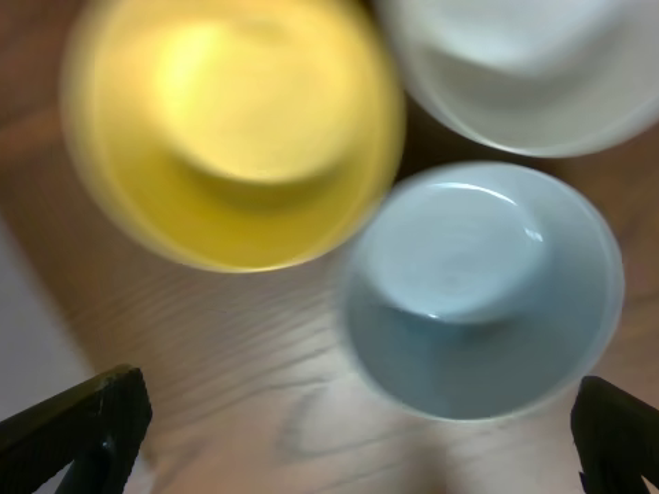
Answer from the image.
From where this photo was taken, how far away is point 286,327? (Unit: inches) 9.7 in
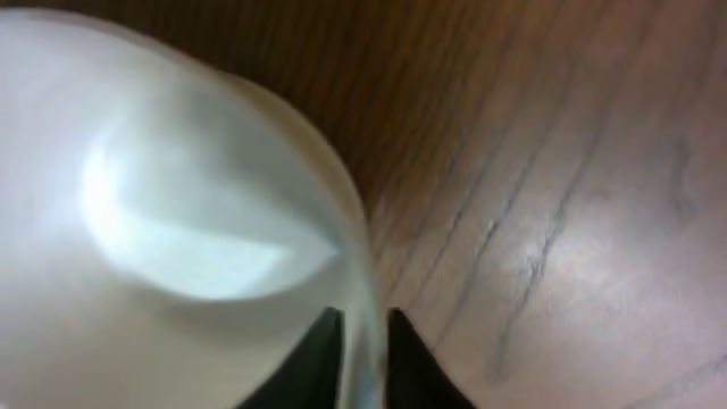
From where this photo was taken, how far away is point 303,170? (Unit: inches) 4.2 in
